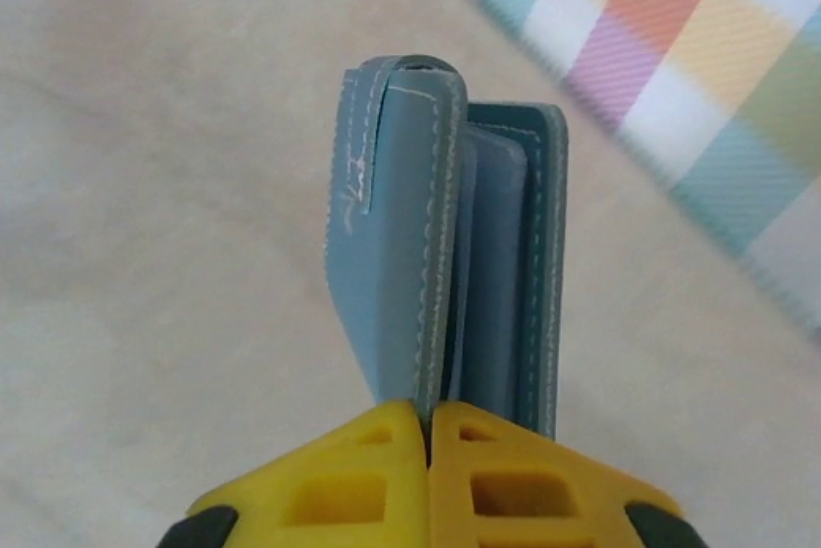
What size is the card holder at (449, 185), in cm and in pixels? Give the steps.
Physical span ≈ 4.9 cm
Edge pixels: (437, 402), (453, 68)
Span in the image = √((453 - 437)² + (402 - 68)²) = 334 px
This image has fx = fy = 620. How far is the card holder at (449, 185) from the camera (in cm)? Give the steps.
Distance from the camera = focal length · physical span / span in the image = 620 · 4.9 / 334 = 9.1 cm
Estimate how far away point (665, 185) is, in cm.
60.3
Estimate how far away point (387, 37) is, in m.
0.643
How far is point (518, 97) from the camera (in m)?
0.630
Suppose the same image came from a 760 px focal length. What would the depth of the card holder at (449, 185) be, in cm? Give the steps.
Distance from the camera = focal length · physical span / span in the image = 760 · 4.9 / 334 = 11.1 cm
